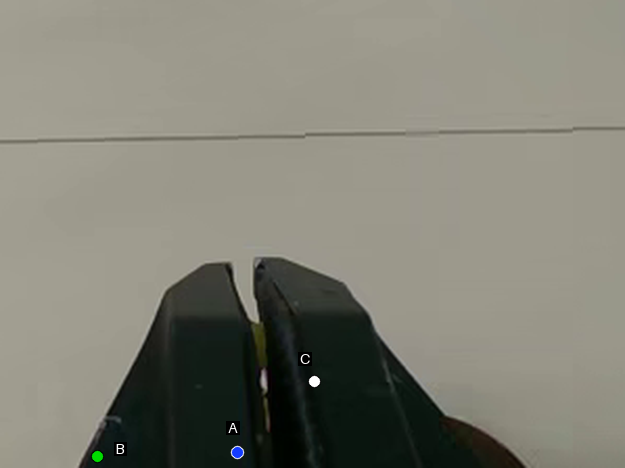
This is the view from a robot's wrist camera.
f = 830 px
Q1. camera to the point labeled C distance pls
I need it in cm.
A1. about 7.1 centimetres

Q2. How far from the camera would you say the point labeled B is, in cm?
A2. about 6.6 centimetres

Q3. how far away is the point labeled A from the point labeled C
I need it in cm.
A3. about 1.1 centimetres

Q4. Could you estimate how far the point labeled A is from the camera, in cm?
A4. about 6.3 centimetres

